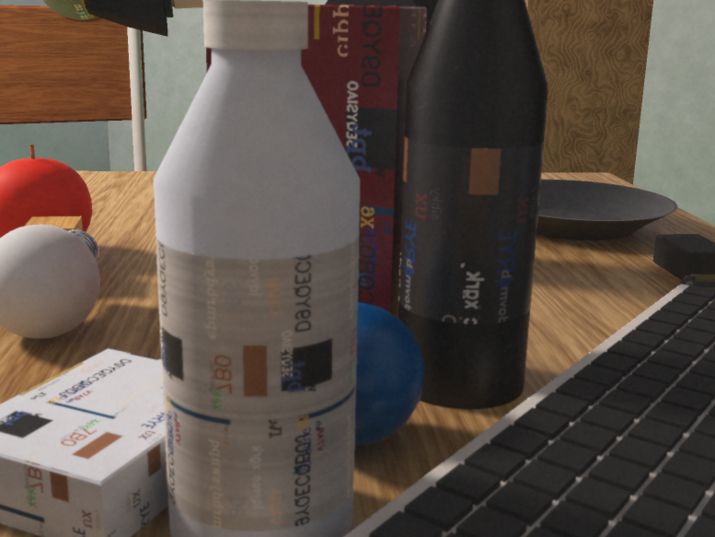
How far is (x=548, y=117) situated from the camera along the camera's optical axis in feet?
6.46

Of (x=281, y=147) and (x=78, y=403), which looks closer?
(x=281, y=147)

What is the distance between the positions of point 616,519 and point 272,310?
0.427 feet

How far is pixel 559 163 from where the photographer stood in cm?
200.4

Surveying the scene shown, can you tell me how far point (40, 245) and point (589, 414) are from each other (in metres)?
0.27

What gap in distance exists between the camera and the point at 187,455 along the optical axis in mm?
268

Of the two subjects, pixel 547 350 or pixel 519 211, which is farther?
pixel 547 350

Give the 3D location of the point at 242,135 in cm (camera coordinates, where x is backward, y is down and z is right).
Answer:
(-24.2, -3.6, -3.2)

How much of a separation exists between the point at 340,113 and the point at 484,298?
10.3 centimetres

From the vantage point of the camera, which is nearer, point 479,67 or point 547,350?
point 479,67

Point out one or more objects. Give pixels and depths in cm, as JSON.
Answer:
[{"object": "bottle", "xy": [258, 293], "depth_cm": 24.6}, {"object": "block", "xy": [689, 255], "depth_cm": 56.4}, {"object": "plate", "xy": [596, 207], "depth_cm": 75.2}, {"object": "bulb", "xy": [43, 280], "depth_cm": 42.5}]

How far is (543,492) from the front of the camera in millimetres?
292

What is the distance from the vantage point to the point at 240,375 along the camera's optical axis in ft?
0.83

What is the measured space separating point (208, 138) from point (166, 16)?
0.56m

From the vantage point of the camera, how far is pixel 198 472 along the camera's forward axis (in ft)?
0.88

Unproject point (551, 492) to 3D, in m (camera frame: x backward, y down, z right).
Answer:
(-0.290, 0.074, 0.064)

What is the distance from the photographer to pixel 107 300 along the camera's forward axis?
515 millimetres

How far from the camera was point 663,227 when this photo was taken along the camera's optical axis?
2.347 feet
